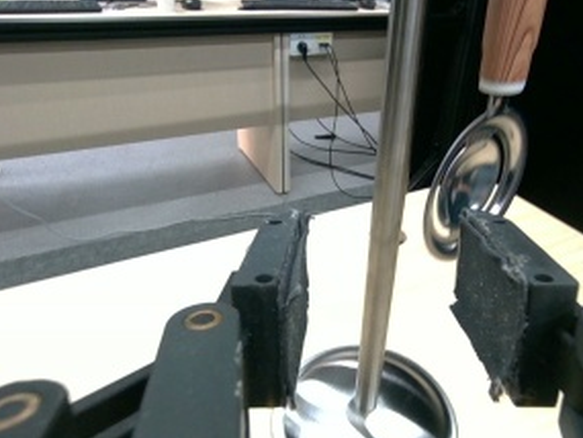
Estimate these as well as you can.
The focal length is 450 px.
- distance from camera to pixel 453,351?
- Roughly 16.3 inches.
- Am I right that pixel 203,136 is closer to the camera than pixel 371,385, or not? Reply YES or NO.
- NO.
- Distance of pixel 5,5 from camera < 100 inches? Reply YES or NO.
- YES.
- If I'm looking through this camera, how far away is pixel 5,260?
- Roughly 66.6 inches.
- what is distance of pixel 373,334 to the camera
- Roughly 11.6 inches.
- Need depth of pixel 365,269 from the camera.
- Roughly 20.5 inches.
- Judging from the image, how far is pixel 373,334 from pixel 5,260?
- Roughly 68.8 inches.
